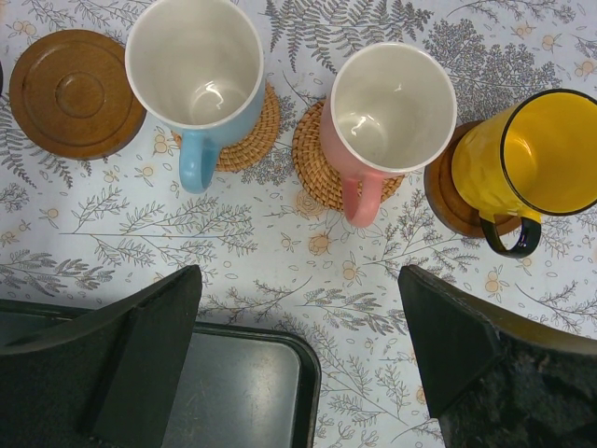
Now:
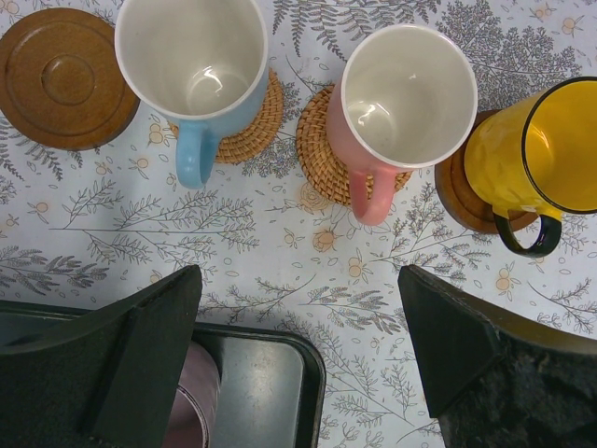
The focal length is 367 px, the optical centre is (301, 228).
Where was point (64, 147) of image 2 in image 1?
[75, 157]
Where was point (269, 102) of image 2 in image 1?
[266, 114]
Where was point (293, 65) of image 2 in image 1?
[289, 80]
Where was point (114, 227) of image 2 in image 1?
[120, 231]
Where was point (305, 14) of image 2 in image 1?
[300, 33]
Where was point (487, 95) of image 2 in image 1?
[472, 107]
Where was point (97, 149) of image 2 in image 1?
[105, 159]
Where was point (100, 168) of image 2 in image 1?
[107, 176]
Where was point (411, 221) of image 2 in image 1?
[403, 226]
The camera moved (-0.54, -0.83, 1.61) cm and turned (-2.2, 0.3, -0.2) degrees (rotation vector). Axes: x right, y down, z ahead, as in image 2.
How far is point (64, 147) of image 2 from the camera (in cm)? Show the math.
Same point in image 1: (75, 157)
Lens distortion: small
Corrected for the turn = (75, 157) rotated by (2.2, -0.3, 0.2) degrees = (71, 141)
Disparity in x = 71 - 64 = 7 px, too small to triangulate
Depth: about 28.4 cm
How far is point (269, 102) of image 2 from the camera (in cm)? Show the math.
Same point in image 1: (266, 114)
Lens distortion: small
Corrected for the turn = (266, 114) rotated by (2.2, -0.3, 0.2) degrees = (264, 98)
Disparity in x = 264 - 269 = -5 px, too small to triangulate
Depth: about 30.1 cm
